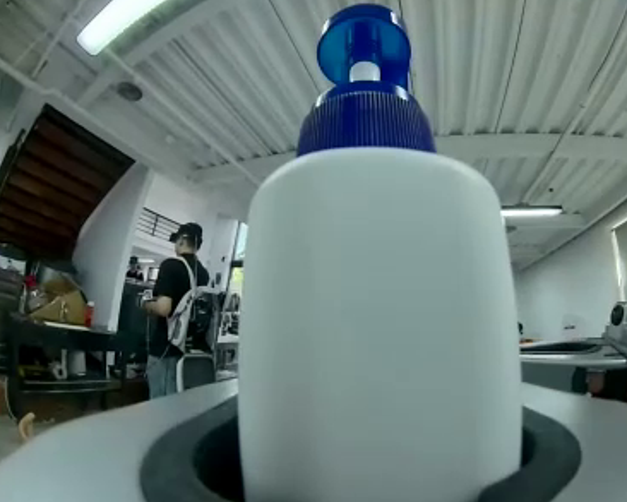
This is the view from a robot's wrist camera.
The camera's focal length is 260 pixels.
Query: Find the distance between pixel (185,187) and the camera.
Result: 3.28 meters
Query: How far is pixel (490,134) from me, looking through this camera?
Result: 1.85 meters
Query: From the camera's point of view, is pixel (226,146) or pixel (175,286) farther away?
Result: pixel (226,146)
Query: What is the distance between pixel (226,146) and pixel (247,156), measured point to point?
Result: 0.26 meters
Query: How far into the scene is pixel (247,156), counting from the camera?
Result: 2.92 meters
